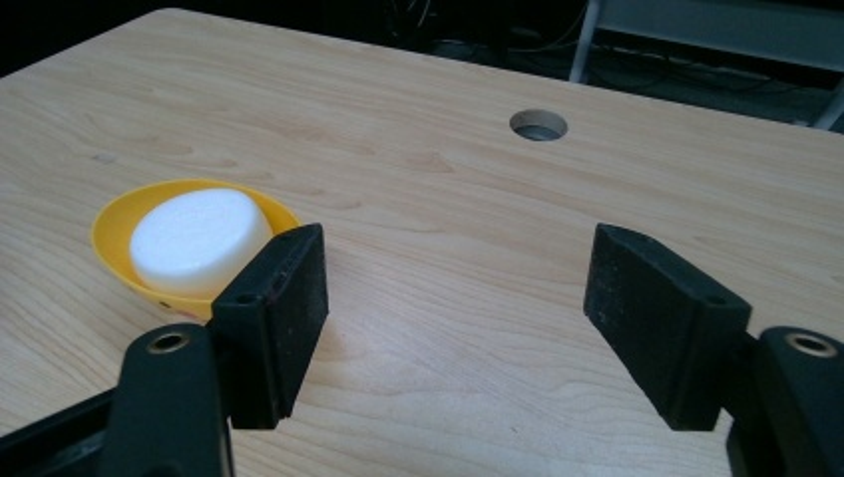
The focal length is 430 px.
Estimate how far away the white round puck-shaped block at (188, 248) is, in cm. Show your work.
Actual size ≈ 6.4 cm
Edges: (150, 287), (244, 193)
Apparent size = √((244 − 150)² + (287 − 193)²) = 133 px
Distance from the camera = focal length × actual size ÷ apparent size = 430 × 6.4 ÷ 133 = 20.7 cm
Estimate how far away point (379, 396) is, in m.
0.217
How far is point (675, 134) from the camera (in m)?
0.364
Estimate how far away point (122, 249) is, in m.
0.225
